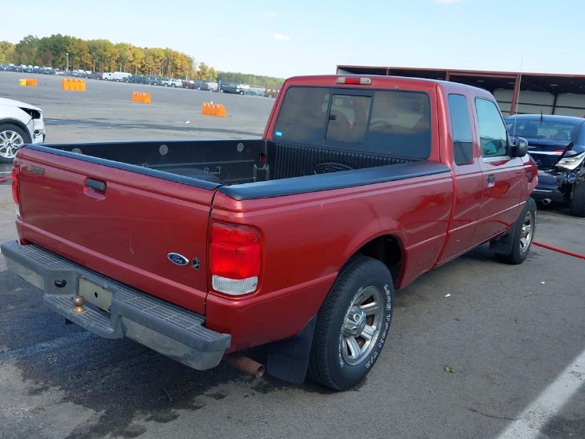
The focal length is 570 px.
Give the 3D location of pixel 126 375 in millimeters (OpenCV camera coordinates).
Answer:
(-1039, 974, 3557)

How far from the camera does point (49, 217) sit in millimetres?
3502

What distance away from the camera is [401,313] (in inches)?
193

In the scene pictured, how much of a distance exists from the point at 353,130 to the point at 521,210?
8.16 ft

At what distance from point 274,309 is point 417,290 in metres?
2.96

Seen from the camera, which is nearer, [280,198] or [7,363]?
[280,198]

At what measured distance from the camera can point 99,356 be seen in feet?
12.4

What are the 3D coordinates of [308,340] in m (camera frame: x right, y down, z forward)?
(0.09, 0.67, 3.14)

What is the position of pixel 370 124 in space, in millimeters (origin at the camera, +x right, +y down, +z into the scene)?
(650, -795, 4712)

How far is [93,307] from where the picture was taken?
3.28m

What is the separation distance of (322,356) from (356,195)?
3.09ft

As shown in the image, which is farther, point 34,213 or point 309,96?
point 309,96

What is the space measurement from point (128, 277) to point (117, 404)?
76 centimetres

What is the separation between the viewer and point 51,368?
358 cm

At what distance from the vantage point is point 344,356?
3491mm

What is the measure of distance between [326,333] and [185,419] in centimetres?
91

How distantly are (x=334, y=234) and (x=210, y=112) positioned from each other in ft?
96.9

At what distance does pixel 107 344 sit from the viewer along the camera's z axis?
3.99m

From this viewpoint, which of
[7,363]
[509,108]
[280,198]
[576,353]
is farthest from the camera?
[509,108]

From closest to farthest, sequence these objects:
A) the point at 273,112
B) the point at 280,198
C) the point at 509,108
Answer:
the point at 280,198 < the point at 273,112 < the point at 509,108

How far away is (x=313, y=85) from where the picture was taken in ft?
16.6

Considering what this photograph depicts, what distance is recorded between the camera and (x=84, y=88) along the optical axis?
50.8 metres

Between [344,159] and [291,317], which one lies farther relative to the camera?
[344,159]
